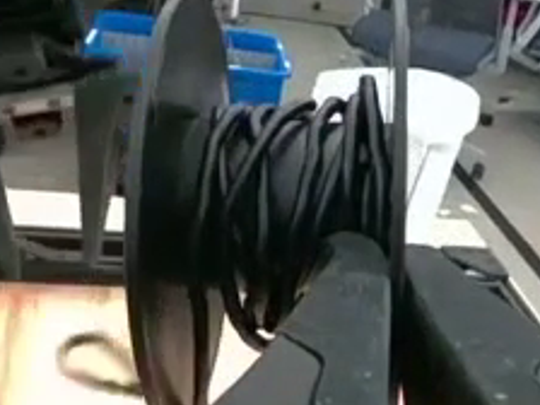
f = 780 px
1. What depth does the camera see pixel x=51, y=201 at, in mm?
It's roughly 895 mm from the lens.
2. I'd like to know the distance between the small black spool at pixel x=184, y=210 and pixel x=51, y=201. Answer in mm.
I get 805 mm.
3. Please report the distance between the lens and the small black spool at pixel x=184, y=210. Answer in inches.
Roughly 4.9 in from the viewpoint.
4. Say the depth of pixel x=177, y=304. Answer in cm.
I'd estimate 12.3 cm.
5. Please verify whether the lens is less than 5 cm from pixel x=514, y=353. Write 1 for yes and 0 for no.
0
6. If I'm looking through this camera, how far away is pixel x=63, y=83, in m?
0.351 m, roughly.
